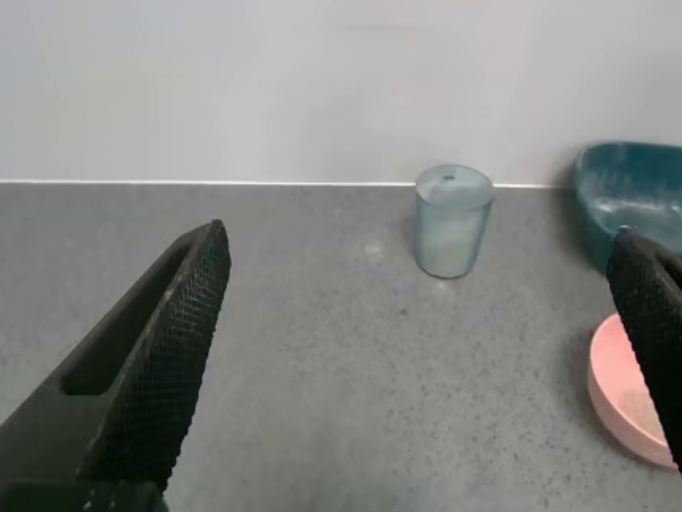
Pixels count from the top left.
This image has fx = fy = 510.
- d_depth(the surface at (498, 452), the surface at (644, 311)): 0.332 meters
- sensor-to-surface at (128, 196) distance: 0.734 meters
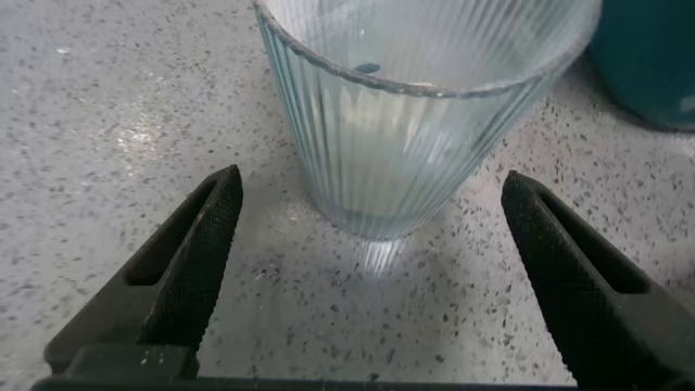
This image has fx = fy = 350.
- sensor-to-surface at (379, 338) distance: 0.146 meters
